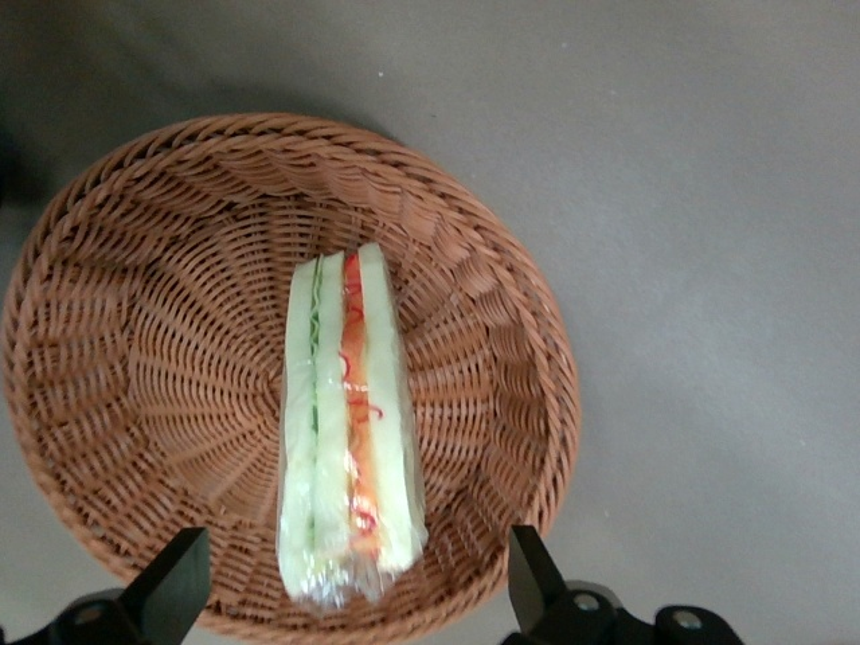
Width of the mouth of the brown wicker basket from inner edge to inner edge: 27 centimeters
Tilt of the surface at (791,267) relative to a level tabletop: 0 degrees
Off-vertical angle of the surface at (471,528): 30 degrees
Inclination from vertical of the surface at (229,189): 28 degrees
